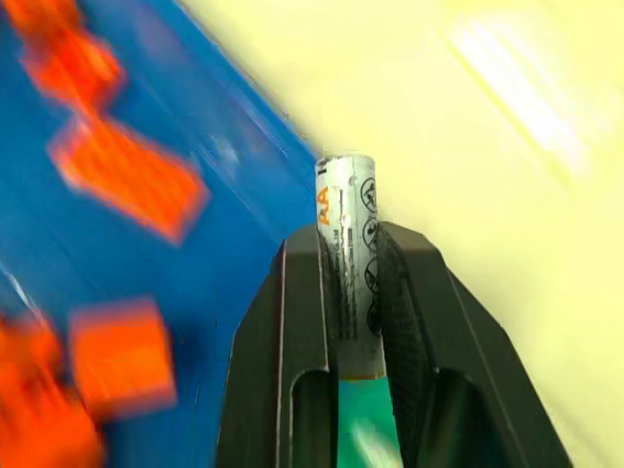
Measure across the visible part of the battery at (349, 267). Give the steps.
True span ~ 4.4 cm
Edge pixels: (343, 155), (356, 379)
Span in pixels = sqrt((356 - 343)**2 + (379 - 155)**2) = 224 px
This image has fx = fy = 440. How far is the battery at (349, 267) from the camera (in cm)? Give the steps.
Distance = focal length * true span / span in pixels = 440 * 4.4 / 224 = 8.6 cm
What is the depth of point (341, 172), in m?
0.09
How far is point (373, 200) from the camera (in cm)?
9.1
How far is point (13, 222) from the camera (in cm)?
18.6
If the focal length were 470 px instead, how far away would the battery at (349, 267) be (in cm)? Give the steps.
Distance = focal length * true span / span in pixels = 470 * 4.4 / 224 = 9.2 cm
